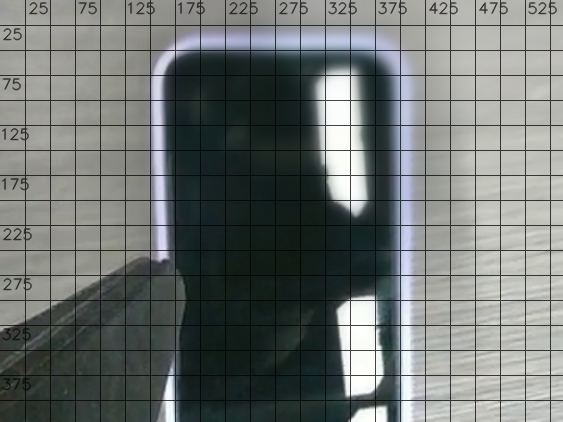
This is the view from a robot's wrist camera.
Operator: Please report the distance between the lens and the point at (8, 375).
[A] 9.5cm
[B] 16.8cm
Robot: [A] 9.5cm
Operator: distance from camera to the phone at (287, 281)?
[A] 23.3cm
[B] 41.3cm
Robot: [A] 23.3cm
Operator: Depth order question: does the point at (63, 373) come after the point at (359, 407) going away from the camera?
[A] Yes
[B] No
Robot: [B] No
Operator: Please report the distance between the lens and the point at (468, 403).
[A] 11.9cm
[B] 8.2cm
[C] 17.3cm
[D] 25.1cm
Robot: [D] 25.1cm
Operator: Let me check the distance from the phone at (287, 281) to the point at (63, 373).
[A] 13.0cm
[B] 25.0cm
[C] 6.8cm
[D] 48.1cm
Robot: [A] 13.0cm
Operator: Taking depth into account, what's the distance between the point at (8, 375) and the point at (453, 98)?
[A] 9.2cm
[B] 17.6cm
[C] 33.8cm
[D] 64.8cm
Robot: [B] 17.6cm
